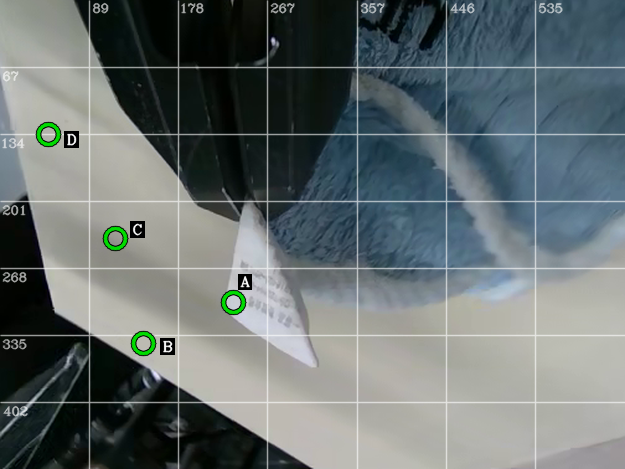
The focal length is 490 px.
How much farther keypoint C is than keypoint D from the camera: 65 mm.
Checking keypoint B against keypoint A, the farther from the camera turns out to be keypoint B.
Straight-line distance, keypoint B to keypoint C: 189 mm.
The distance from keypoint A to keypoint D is 270 mm.
